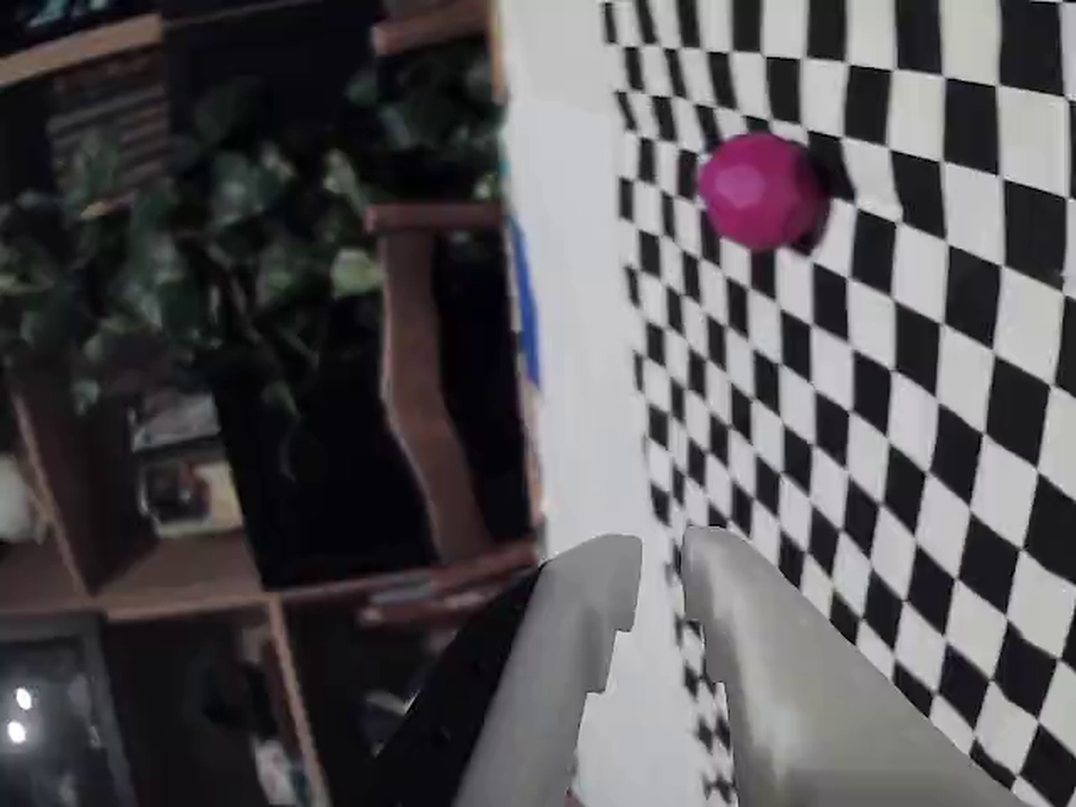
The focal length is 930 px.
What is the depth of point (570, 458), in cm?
58.4
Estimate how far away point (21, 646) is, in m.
1.36
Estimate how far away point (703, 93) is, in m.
0.30
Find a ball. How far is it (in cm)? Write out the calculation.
Location: (760, 189)
Edge pixels: (743, 137), (779, 245)
Apparent span = √((779 − 743)² + (245 − 137)²) = 114 px
Physical span ≈ 3.2 cm
Depth = focal length × physical span / apparent span = 930 × 3.2 / 114 = 26.1 cm
